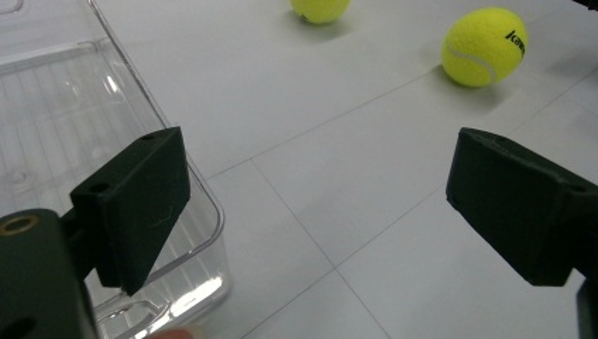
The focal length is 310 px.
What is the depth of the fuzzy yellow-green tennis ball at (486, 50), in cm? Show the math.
True size ≈ 6.1 cm
Edge pixels: (460, 18), (507, 74)
Apparent size = √((507 - 460)² + (74 - 18)²) = 73 px
Depth = focal length × true size / apparent size = 310 × 6.1 / 73 = 25.9 cm
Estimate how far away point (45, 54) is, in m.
0.251
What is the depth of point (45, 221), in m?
0.062
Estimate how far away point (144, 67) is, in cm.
25.7
